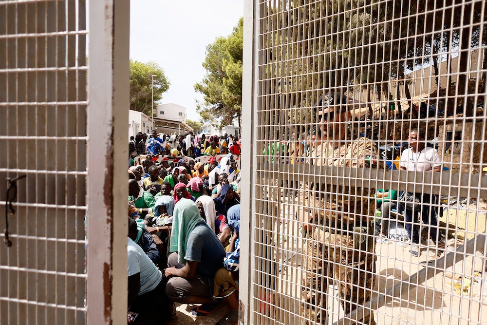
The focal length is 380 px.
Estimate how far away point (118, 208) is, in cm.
118.4
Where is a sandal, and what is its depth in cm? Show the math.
Pixel: (205, 309)
Endpoints: (191, 314), (221, 303)
Apparent size = sqrt((221 - 191)^2 + (314 - 303)^2) = 32 px
Actual size ≈ 25.0 cm
Depth = focal length * actual size / apparent size = 380 * 25.0 / 32 = 296.9 cm
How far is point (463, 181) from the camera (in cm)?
138.5
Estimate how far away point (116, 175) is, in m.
1.180
